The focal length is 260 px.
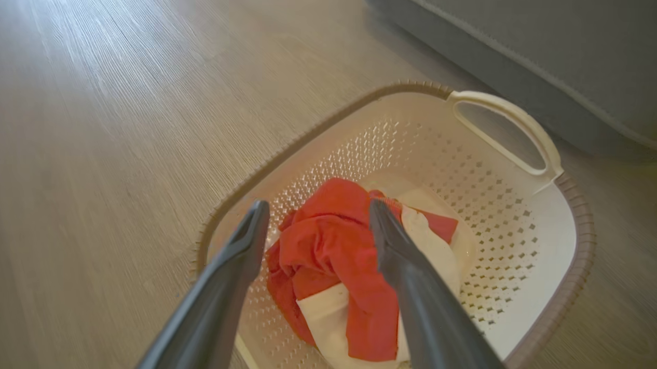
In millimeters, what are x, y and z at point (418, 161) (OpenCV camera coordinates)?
(120, -31, 339)

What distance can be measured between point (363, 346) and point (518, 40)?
1.229ft

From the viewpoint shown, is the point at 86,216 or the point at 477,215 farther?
the point at 86,216

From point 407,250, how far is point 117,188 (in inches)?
19.68

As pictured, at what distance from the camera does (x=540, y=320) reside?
0.174m

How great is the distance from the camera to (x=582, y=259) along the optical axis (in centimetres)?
18.3

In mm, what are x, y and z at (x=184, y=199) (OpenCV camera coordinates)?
(-224, 24, 392)

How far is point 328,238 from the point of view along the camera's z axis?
23.6 cm

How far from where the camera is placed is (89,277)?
1.191ft

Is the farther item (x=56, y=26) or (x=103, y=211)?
(x=56, y=26)

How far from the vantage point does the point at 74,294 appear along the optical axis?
356 millimetres

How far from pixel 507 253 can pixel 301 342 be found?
0.244m

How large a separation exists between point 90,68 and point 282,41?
1.431ft

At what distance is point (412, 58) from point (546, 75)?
0.241 meters

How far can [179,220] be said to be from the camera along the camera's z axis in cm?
38.1

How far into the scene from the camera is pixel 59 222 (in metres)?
0.399

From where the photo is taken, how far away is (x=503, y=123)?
0.402 m

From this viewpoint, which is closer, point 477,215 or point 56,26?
point 477,215

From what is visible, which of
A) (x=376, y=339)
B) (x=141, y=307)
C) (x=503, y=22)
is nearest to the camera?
(x=376, y=339)

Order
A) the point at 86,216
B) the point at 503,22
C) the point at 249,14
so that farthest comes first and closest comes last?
the point at 249,14 → the point at 86,216 → the point at 503,22

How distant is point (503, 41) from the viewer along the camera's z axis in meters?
0.295

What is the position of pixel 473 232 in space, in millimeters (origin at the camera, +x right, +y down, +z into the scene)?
(185, 62, 327)

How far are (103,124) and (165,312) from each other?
1.244 feet
